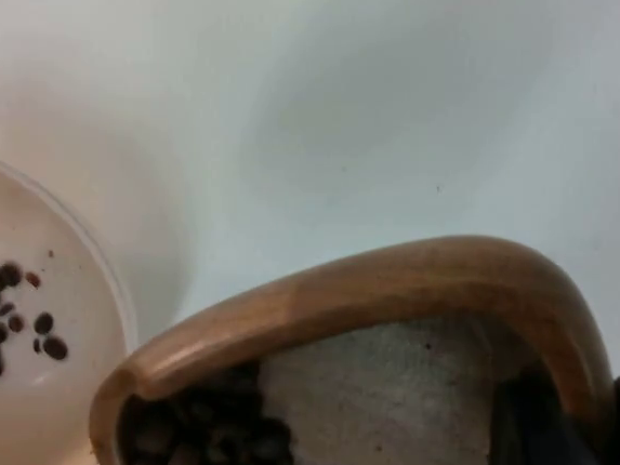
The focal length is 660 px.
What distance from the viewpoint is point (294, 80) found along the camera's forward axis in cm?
27.9

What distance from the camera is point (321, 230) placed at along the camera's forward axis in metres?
0.283

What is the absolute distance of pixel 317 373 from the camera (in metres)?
0.118

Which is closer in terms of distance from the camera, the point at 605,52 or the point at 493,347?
the point at 493,347

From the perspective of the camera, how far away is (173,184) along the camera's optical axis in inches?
11.31

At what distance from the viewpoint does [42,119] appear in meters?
0.290

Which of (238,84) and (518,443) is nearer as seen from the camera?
(518,443)

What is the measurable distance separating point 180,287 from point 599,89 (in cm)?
19.4

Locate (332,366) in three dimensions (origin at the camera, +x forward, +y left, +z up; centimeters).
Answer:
(11.7, -0.4, -2.4)

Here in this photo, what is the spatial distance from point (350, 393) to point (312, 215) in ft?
0.549

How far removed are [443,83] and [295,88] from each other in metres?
0.061

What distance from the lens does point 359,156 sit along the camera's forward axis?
0.279 metres

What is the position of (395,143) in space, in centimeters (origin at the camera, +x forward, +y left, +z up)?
(27.8, -3.6, 3.8)

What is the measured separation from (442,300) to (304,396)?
0.040 m

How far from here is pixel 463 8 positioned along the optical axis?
0.271 metres

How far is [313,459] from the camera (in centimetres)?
12.7

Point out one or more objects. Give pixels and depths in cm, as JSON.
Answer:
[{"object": "bowl", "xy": [80, 296], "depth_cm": 29.2}]

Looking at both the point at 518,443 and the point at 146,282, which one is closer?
the point at 518,443
